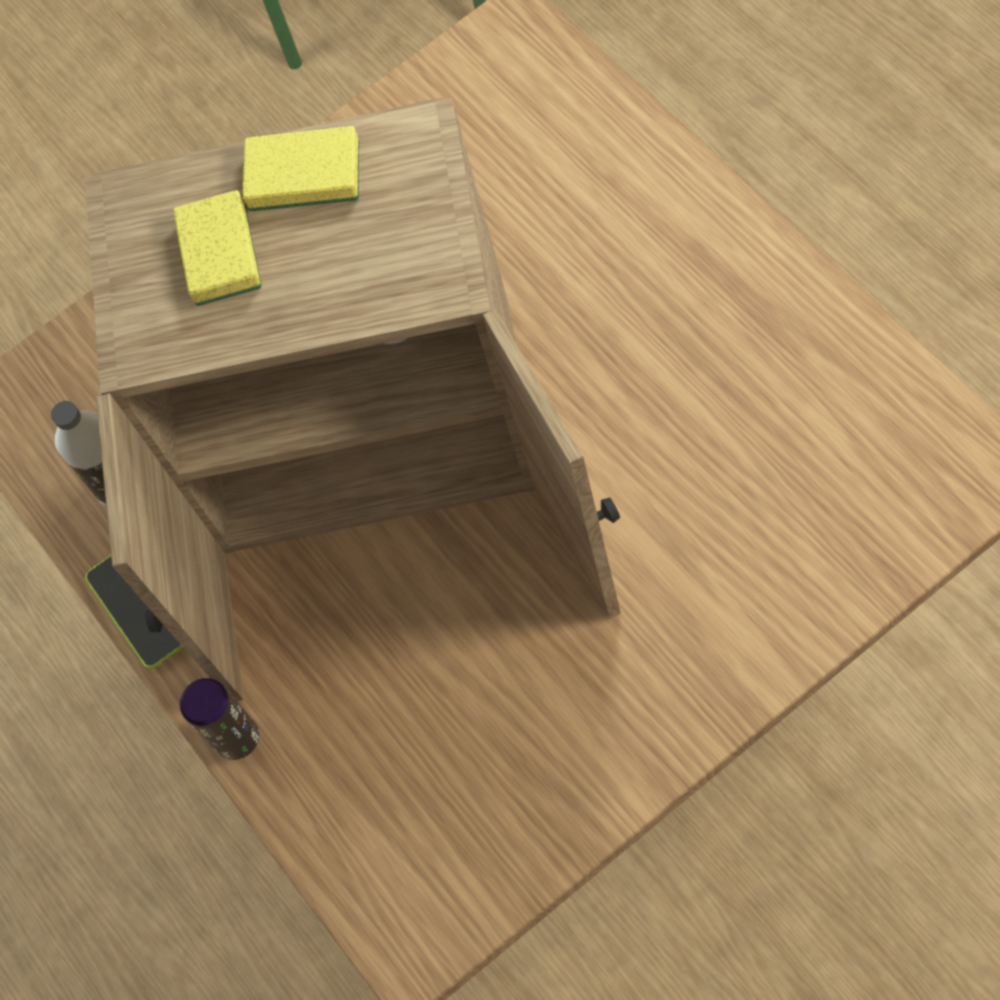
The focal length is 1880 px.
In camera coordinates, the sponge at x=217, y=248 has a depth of 1.84 m.
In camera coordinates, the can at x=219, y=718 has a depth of 1.97 m.
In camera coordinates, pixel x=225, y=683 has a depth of 2.05 m.
